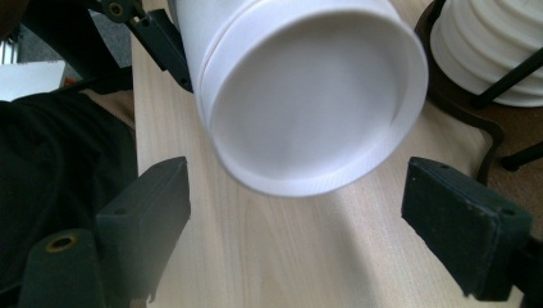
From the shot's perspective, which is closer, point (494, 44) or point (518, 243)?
point (518, 243)

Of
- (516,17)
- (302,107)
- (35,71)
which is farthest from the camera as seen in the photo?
(35,71)

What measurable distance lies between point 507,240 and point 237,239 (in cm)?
12.6

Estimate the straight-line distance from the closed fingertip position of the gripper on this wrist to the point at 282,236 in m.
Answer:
0.065

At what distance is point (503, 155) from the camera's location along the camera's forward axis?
0.151 metres

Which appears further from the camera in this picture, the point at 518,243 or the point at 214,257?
the point at 214,257

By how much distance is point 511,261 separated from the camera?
0.252 ft

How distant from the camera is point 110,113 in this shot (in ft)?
0.952

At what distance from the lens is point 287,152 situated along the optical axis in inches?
2.85

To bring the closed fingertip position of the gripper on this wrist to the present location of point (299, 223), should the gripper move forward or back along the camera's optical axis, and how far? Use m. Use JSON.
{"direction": "forward", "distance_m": 0.051}

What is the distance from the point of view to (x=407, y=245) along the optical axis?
15.3 cm

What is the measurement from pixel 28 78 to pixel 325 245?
3.577 ft

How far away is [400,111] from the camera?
69 millimetres

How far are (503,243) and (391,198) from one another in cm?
8.7

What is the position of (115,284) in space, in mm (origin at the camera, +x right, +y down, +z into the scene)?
(-43, 36, 76)

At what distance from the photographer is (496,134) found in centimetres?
16.0

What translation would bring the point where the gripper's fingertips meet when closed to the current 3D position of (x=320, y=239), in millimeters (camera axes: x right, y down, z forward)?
(20, 43, 47)

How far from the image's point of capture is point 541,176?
0.145 meters

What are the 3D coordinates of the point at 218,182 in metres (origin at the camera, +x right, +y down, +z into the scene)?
(-0.033, 0.019, 0.177)

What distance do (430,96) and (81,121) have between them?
30.5 centimetres

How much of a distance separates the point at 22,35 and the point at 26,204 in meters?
1.241

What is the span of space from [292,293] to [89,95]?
0.308m

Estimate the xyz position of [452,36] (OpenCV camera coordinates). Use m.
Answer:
(0.100, -0.065, 0.152)

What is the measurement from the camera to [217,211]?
0.172 metres

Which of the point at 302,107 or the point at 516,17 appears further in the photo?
the point at 516,17

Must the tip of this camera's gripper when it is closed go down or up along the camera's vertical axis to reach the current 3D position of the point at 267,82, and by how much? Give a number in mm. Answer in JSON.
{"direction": "up", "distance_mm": 22}

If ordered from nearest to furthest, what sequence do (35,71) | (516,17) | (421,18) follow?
(516,17) < (421,18) < (35,71)
